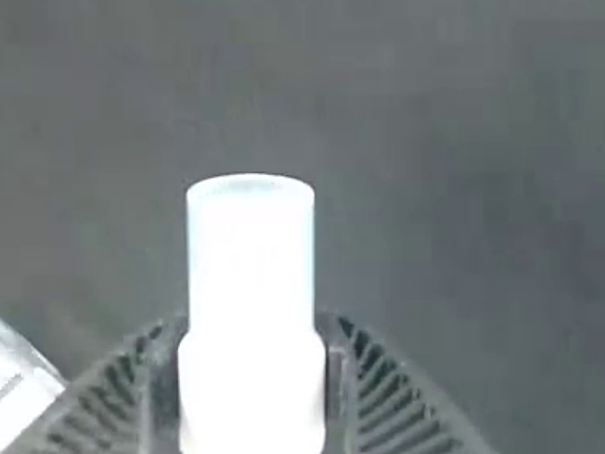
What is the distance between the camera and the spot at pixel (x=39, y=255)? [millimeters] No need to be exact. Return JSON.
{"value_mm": 242}
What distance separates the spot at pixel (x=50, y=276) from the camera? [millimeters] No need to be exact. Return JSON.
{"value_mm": 242}
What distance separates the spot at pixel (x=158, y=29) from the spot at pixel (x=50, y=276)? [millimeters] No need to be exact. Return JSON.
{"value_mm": 92}
